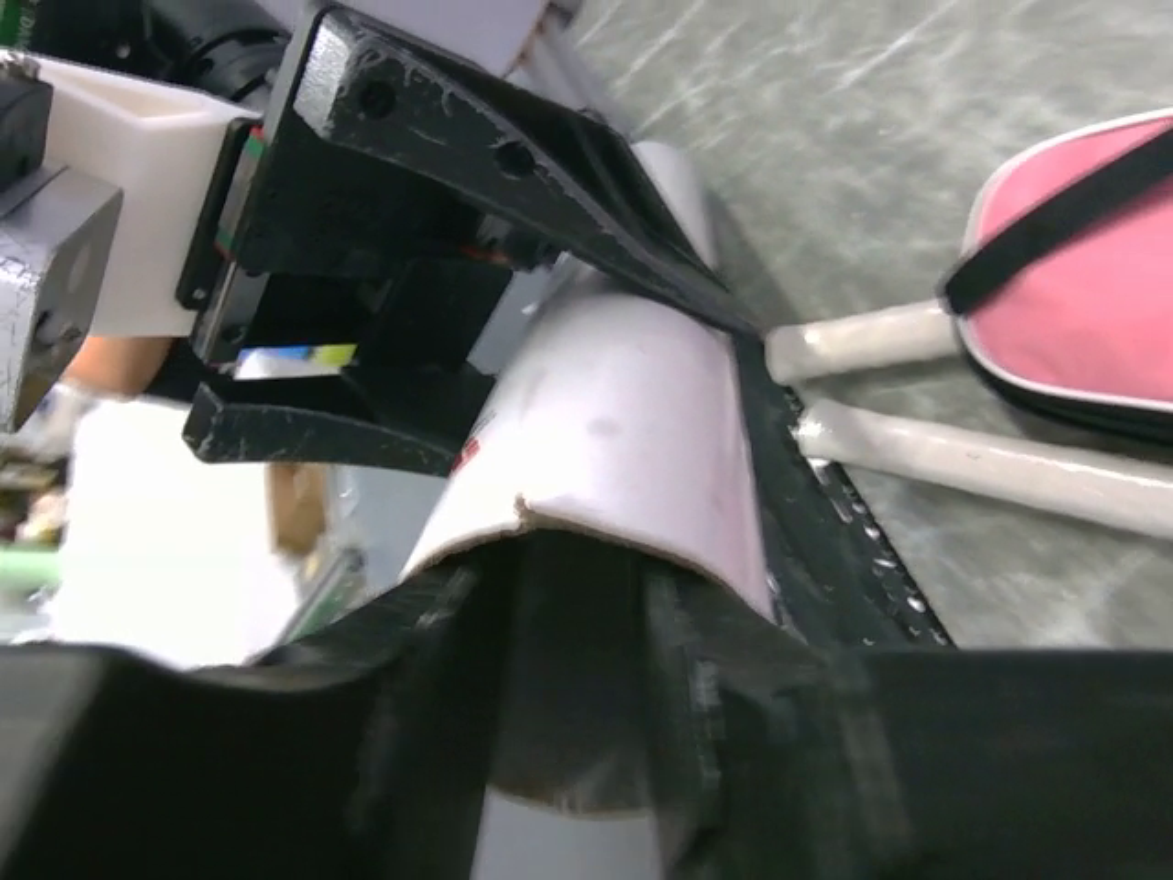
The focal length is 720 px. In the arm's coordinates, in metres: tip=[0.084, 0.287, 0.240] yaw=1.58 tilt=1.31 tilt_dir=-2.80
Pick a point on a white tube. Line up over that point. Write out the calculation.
White tube: pixel (1109, 490)
Spot straight below the gripper: (575, 526)
Gap right in the image ≈ 0.039 m
Gap up in the image ≈ 0.029 m
Image right, in the arm's axes = (cos(yaw), sin(yaw)) = (cos(1.58), sin(1.58)) = (-0.009, 1.000)
Image up, in the arm's axes = (-sin(yaw), cos(yaw)) = (-1.000, -0.009)
Move = gap right × image right + gap up × image up = 0.039 × (-0.009, 1.000) + 0.029 × (-1.000, -0.009) = (-0.029, 0.039) m
Target = tip + move = (0.084, 0.287) + (-0.029, 0.039) = (0.055, 0.326) m
Distance to move = √((-0.029)² + 0.039²) = 0.049 m
Lined up before moving (within 0.02 m)? 0.049 ≥ 0.02, so no
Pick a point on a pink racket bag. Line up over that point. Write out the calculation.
Pink racket bag: pixel (1056, 294)
Spot straight below the gripper: (575, 526)
Gap right in the image ≈ 0.042 m
Gap up in the image ≈ 0.097 m
Image right, in the arm's axes = (cos(yaw), sin(yaw)) = (cos(1.58), sin(1.58)) = (-0.009, 1.000)
Image up, in the arm's axes = (-sin(yaw), cos(yaw)) = (-1.000, -0.009)
Move = gap right × image right + gap up × image up = 0.042 × (-0.009, 1.000) + 0.097 × (-1.000, -0.009) = (-0.097, 0.041) m
Target = tip + move = (0.084, 0.287) + (-0.097, 0.041) = (-0.013, 0.328) m
Distance to move = √((-0.097)² + 0.041²) = 0.105 m
Lined up before moving (within 0.02 m)? 0.105 ≥ 0.02, so no
